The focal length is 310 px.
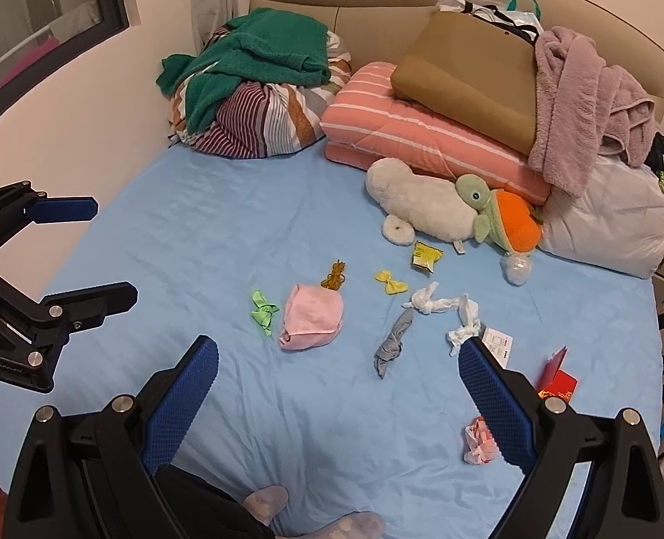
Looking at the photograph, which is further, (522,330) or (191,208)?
(191,208)

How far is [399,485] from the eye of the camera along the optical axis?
425 mm

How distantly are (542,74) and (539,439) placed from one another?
81.4 centimetres

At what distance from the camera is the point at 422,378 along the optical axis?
1.731ft

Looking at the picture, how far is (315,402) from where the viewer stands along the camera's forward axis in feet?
1.683

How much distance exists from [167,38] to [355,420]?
1258 mm

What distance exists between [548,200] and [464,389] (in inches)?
19.45

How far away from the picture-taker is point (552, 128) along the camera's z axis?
49.1 centimetres

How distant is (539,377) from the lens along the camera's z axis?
0.506m

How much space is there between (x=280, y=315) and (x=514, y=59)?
83.9cm

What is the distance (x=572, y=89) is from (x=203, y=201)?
981 millimetres

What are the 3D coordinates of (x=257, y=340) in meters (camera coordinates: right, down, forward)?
(-0.144, 0.137, 0.581)

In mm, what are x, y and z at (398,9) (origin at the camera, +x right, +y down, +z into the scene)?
(231, -909, 795)

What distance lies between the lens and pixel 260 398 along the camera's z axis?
518 mm

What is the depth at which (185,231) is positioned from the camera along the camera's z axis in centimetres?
74.4

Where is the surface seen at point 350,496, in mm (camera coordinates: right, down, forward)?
(29, 381, 421)

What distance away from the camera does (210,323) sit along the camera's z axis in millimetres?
602

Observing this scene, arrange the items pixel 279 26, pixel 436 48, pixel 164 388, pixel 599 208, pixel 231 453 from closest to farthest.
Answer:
pixel 164 388
pixel 231 453
pixel 599 208
pixel 436 48
pixel 279 26

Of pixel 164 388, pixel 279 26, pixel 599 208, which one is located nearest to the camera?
pixel 164 388

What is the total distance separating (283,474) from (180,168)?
91.8cm

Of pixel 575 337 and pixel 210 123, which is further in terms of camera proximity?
pixel 210 123

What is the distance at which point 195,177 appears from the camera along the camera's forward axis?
0.870 meters

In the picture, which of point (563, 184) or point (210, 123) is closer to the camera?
point (563, 184)
